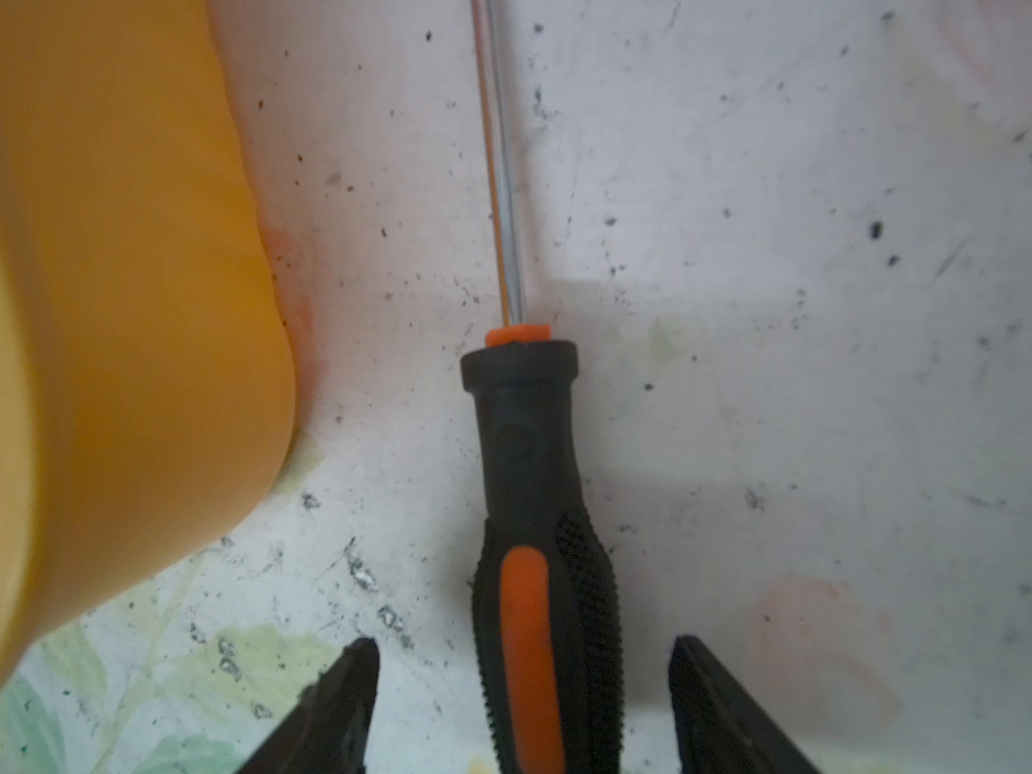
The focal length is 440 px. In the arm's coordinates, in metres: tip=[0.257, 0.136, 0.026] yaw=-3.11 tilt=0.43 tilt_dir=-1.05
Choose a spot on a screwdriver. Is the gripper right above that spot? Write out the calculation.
Screwdriver: at (543, 586)
Spot straight below the gripper: (521, 656)
Offset right in the image ≈ 0.007 m
Offset up in the image ≈ 0.021 m
Image right, in the arm's axes = (cos(yaw), sin(yaw)) = (cos(-3.11), sin(-3.11)) = (-1.000, -0.032)
Image up, in the arm's axes = (-sin(yaw), cos(yaw)) = (0.032, -1.000)
Move = offset right × image right + offset up × image up = 0.007 × (-1.000, -0.032) + 0.021 × (0.032, -1.000) = (-0.006, -0.021) m
New position = tip + move = (0.257, 0.136) + (-0.006, -0.021) = (0.251, 0.115) m
Distance to move = √((-0.006)² + (-0.021)²) = 0.022 m
Lined up (within 0.02 m)? 0.022 ≥ 0.02, so no
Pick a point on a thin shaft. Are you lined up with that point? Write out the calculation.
Thin shaft: at (500, 217)
Spot straight below the gripper: (521, 656)
Offset right in the image ≈ -0.007 m
Offset up in the image ≈ 0.090 m
Image right, in the arm's axes = (cos(yaw), sin(yaw)) = (cos(-3.11), sin(-3.11)) = (-1.000, -0.032)
Image up, in the arm's axes = (-sin(yaw), cos(yaw)) = (0.032, -1.000)
Move = offset right × image right + offset up × image up = -0.007 × (-1.000, -0.032) + 0.090 × (0.032, -1.000) = (0.010, -0.090) m
New position = tip + move = (0.257, 0.136) + (0.010, -0.090) = (0.267, 0.046) m
Distance to move = √(0.010² + (-0.090)²) = 0.091 m
Lined up (within 0.02 m)? 0.091 ≥ 0.02, so no
